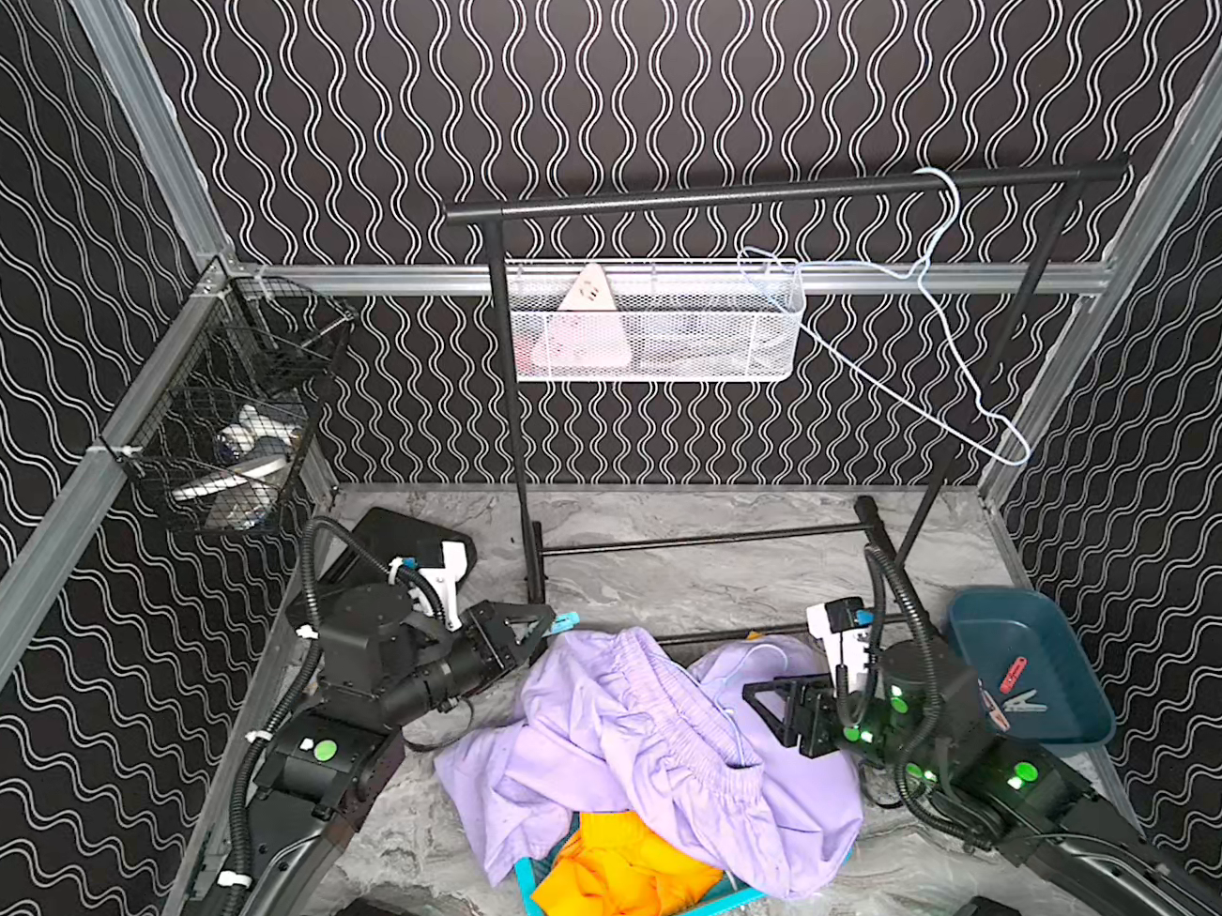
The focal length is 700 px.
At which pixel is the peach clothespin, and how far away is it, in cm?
(996, 714), 94.3 cm
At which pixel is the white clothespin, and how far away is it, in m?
(1021, 703), 0.959 m
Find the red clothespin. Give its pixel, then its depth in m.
(1017, 666), 0.977 m
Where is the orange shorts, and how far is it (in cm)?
(614, 874), 78.5 cm
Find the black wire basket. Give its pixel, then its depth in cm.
(213, 436), 85.6 cm
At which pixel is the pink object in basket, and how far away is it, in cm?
(587, 330), 88.2 cm
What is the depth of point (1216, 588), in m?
0.78
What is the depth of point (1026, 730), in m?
0.93
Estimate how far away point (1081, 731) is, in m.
0.94
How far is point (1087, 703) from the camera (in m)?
0.93
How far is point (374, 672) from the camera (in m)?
0.52
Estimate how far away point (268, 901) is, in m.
0.45
